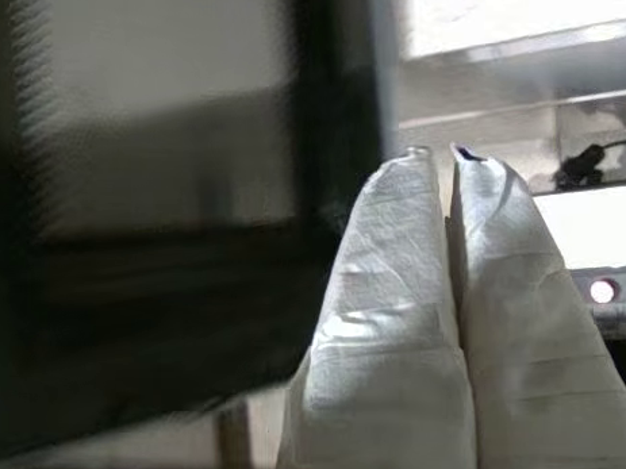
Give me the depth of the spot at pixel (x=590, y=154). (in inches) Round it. Approx. 41 in
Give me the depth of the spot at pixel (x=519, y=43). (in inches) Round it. Approx. 17 in
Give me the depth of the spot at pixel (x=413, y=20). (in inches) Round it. Approx. 18 in
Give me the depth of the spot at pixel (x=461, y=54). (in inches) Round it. Approx. 18 in
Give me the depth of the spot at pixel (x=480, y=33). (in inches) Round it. Approx. 17 in
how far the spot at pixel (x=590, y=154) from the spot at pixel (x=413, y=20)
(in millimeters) Approx. 650 mm
